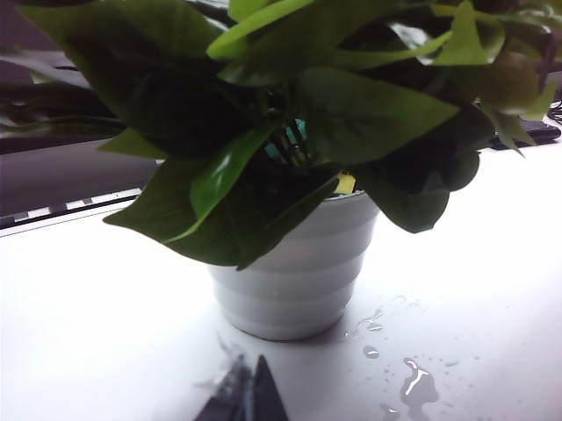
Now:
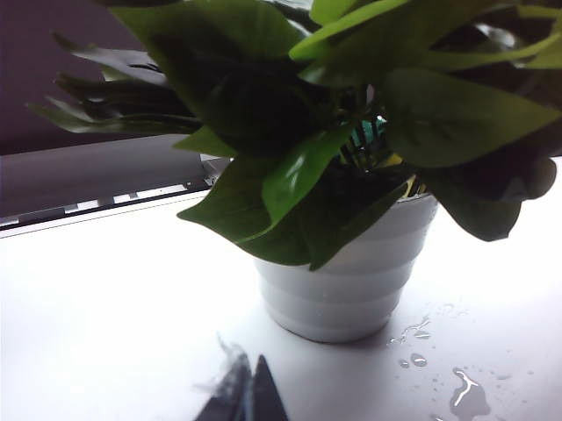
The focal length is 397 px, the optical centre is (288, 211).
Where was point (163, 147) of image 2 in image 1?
hidden
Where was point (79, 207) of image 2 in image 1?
[29, 215]
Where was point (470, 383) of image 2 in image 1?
[420, 372]
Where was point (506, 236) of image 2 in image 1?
[430, 227]
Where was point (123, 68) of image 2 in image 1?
[47, 71]
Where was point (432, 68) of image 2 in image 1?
[342, 67]
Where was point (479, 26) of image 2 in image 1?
[392, 25]
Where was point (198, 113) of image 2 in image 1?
[120, 114]
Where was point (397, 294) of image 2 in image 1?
[348, 288]
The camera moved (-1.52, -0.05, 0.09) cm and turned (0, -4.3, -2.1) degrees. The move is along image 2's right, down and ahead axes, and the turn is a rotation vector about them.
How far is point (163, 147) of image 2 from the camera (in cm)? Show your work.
Same point in image 1: hidden, so can't triangulate
Depth by eye ≈ 57.2 cm
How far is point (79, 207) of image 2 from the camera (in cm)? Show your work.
Same point in image 1: (29, 215)
Lens distortion: small
With the camera's turn undone = (29, 215) rotated by (0, 4.3, 2.1) degrees = (70, 206)
Parallax in x = 70 − 79 = -9 px, too small to triangulate
Depth by eye ≈ 55.0 cm
